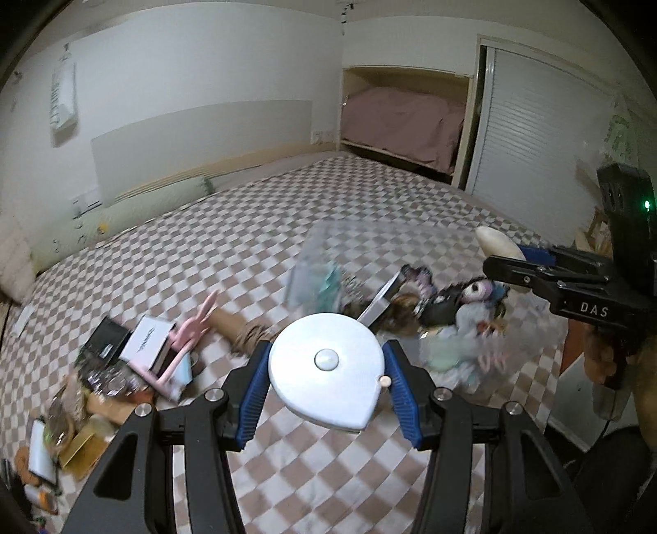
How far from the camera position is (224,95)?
865mm

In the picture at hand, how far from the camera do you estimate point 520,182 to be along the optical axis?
0.825 metres

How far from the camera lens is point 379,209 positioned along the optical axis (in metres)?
0.908

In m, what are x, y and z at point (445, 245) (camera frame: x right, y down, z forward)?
(0.224, -0.068, 0.435)

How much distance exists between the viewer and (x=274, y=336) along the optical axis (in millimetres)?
417

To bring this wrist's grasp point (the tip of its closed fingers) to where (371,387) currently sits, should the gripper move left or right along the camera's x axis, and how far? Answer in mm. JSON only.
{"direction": "right", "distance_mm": 19}

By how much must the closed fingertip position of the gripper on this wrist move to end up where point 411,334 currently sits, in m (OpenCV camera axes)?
(0.118, 0.038, 0.201)

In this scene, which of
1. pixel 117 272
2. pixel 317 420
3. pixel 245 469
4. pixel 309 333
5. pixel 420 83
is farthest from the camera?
pixel 420 83

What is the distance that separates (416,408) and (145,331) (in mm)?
503

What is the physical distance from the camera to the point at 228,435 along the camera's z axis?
2.52 inches

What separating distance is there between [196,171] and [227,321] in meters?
0.928

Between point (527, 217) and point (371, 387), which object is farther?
point (527, 217)

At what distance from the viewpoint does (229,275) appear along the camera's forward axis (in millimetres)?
601

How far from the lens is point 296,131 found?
125.3cm

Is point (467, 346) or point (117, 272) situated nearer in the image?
point (467, 346)

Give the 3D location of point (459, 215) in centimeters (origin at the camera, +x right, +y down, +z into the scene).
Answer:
(54.7, -27.6, 91.2)

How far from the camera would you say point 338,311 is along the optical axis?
0.415 meters

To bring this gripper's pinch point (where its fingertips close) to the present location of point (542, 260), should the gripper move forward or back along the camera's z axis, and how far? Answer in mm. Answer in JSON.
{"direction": "forward", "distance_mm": 35}

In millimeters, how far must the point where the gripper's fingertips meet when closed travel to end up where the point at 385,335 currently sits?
236

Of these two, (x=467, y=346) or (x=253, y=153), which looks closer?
(x=467, y=346)

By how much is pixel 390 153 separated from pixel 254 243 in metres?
1.001

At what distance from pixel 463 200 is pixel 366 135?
0.708 m

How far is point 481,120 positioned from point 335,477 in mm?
1345

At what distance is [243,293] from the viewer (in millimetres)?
557

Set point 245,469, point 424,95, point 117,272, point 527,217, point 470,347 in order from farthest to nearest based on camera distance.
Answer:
point 424,95 → point 527,217 → point 117,272 → point 245,469 → point 470,347

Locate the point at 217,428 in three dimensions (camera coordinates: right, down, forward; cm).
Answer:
(-3.5, 4.6, 6.5)

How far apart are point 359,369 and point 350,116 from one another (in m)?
1.618
